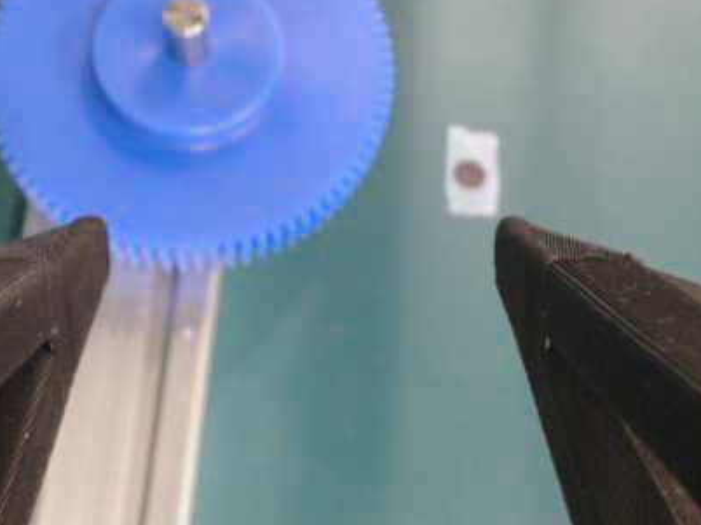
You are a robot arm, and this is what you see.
Which is further off, the shaft @ (187, 21) or the point at (503, 210)?
The point at (503, 210).
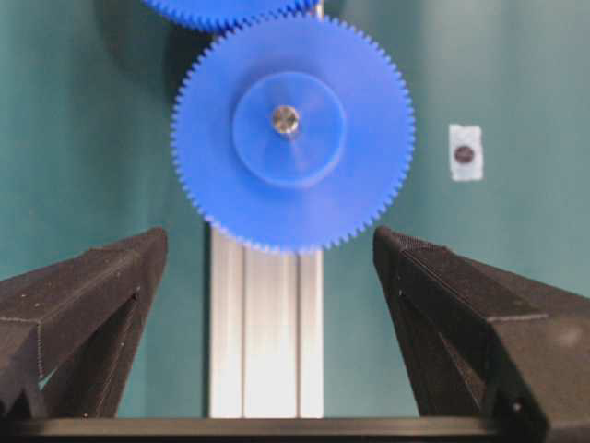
Which is further off, the small gear @ (293, 134) or the aluminium rail @ (265, 342)?
The aluminium rail.
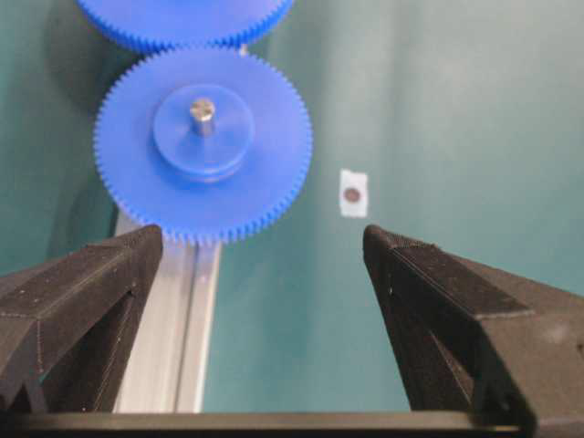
Which is further off, the point at (550, 424) or the hub @ (203, 136)?
The hub @ (203, 136).
